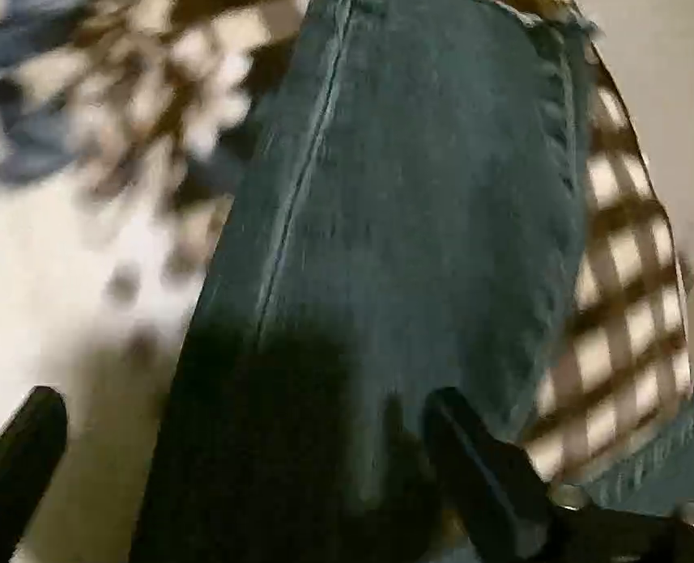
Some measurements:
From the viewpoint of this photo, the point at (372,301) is 0.152 metres away.
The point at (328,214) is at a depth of 0.150 metres.
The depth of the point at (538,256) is 0.180 metres.
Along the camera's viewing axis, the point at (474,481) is 0.087 metres out.
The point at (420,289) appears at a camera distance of 0.157 metres.
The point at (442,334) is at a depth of 0.158 metres.
